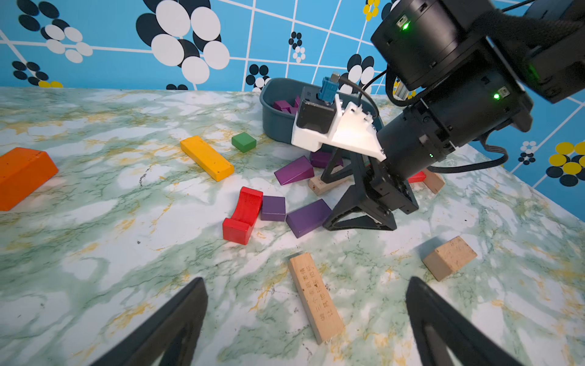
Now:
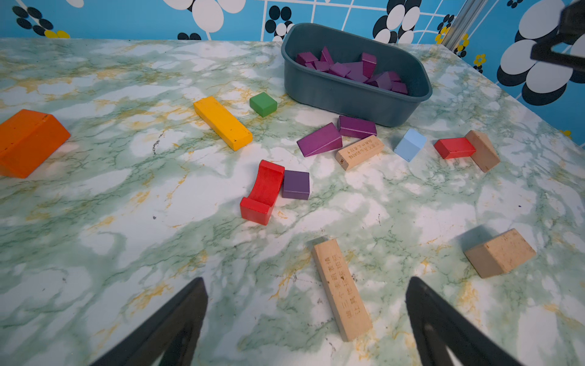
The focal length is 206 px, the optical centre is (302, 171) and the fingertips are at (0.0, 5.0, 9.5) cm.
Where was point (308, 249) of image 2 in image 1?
[285, 264]
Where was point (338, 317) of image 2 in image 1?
[313, 321]
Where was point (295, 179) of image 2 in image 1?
[273, 204]
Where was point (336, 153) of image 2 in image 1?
[309, 181]
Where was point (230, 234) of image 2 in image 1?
[212, 254]
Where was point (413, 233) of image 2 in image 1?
[378, 246]
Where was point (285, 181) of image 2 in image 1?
[264, 205]
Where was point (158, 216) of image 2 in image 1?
[142, 241]
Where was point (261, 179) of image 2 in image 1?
[242, 203]
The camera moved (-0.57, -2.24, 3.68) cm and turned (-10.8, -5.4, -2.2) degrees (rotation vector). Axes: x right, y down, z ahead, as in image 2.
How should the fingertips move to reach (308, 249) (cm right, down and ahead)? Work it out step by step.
In image 1: (285, 264)
Lens distortion: small
With the camera's turn undone = (285, 264) rotated by (10.8, 5.4, 2.2) degrees = (302, 220)
Shift in y = 220 − 249 = -29 px
Pixels from centre = 220 − 171 = 49 px
Depth = (focal length × move down − pixels from centre × move ahead) / shift = (206 × (-2.24) − 49 × 3.68) / (-29) = (-461.44 − 180.32) / (-29) = -641.76 / (-29) = 22.1 cm
Right of the camera ≈ 0.7 cm
Down from the camera ≈ 7.9 cm
Offset = (right, down, depth) − fingertips = (0.7, 7.9, 22.1) − (0.0, 5.0, 9.5) = (0.7, 2.9, 12.6) cm
Between the fingers? no
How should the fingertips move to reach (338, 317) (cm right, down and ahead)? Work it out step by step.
In image 1: (313, 321)
Lens distortion: small
With the camera's turn undone = (313, 321) rotated by (10.8, 5.4, 2.2) degrees = (326, 270)
Shift in y = 270 − 317 = -47 px
Pixels from centre = 270 − 171 = 99 px
Depth = (focal length × move down − pixels from centre × move ahead) / shift = (206 × (-2.24) − 99 × 3.68) / (-47) = (-461.44 − 364.32) / (-47) = -825.76 / (-47) = 17.6 cm
Right of the camera ≈ 3.1 cm
Down from the camera ≈ 11.7 cm
Offset = (right, down, depth) − fingertips = (3.1, 11.7, 17.6) − (0.0, 5.0, 9.5) = (3.1, 6.7, 8.1) cm
Between the fingers? no
